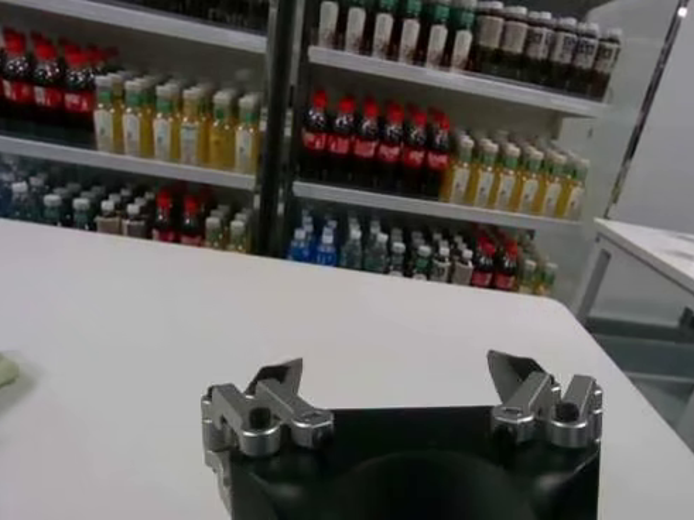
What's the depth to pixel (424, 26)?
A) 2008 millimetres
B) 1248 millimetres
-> B) 1248 millimetres
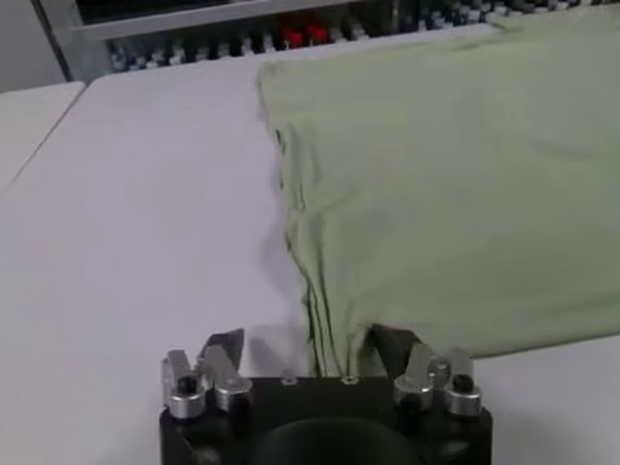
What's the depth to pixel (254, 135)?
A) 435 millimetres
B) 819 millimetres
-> A) 435 millimetres
